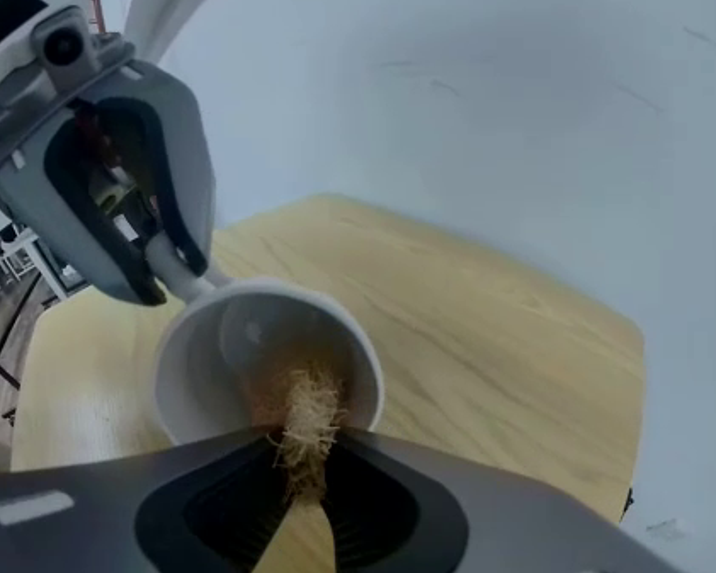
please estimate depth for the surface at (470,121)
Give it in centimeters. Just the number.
31.0
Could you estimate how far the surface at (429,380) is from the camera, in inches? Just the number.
7.8
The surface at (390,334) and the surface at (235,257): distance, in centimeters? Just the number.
24.6
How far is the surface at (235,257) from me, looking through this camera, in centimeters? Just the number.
34.1
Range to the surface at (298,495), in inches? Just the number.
3.3
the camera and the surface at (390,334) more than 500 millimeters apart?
no
